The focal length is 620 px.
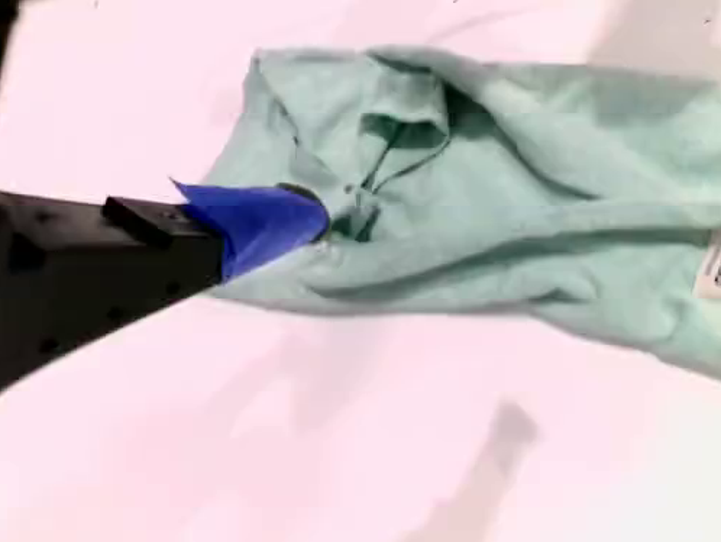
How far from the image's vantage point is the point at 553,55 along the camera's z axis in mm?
227

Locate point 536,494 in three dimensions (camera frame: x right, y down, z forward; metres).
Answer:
(0.055, 0.076, 0.199)

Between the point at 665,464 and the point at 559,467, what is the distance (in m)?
0.030

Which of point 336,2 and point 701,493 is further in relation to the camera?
point 336,2

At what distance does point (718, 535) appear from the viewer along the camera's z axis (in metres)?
0.170

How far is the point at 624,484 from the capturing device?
18.5 cm

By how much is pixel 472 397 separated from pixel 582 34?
0.493ft

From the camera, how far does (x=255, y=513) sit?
25.7 cm

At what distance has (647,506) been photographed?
18.1cm

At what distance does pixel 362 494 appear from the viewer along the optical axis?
23.3 centimetres

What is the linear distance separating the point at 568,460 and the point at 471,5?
198 mm

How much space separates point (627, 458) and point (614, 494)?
1.2cm

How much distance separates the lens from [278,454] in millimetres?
258

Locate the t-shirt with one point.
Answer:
(543, 223)

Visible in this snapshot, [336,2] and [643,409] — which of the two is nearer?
[643,409]

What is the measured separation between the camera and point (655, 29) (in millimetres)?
207

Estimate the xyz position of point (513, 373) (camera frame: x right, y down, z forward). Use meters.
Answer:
(0.052, 0.038, 0.212)
